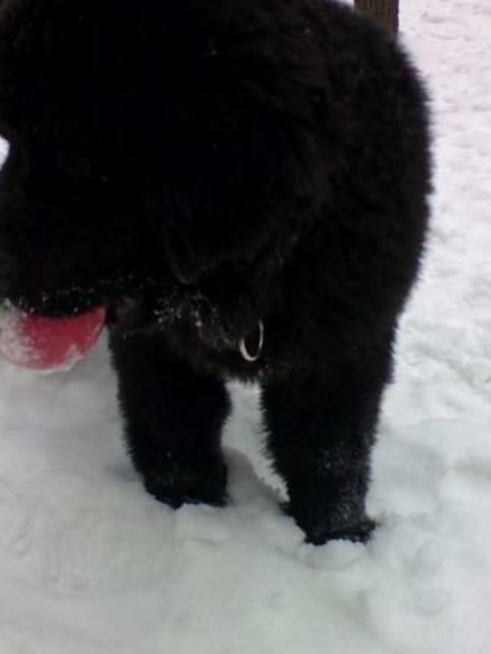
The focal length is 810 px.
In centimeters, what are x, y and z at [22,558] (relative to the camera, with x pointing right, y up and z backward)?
(-56, -58, -205)

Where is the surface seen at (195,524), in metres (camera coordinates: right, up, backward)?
(-0.14, -0.53, -2.23)

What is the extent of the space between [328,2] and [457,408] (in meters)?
1.44

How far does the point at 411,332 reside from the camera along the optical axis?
3099 mm

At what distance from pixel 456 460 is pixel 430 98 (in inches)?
42.7

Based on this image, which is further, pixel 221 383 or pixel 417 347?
pixel 417 347

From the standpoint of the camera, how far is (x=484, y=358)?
2.98 meters

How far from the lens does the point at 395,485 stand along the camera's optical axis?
2433 mm

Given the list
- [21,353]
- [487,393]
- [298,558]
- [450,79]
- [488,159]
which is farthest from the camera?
[450,79]

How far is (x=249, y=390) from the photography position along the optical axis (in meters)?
2.81

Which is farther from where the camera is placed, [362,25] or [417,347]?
[417,347]

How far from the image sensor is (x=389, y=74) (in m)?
1.85

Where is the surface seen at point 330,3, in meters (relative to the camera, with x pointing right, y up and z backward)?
(0.20, 0.76, -1.87)

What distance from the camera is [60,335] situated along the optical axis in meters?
1.69

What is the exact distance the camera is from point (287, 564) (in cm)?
214

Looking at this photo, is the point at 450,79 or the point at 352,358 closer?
the point at 352,358

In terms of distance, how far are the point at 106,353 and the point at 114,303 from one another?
1.21 meters

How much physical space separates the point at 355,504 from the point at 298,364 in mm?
518

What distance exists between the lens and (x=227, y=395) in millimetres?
2283

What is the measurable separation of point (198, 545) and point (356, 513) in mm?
431

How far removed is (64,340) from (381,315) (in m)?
0.73

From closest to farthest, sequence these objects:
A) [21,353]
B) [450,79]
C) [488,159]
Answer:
[21,353], [488,159], [450,79]

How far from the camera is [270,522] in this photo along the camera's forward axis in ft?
7.52
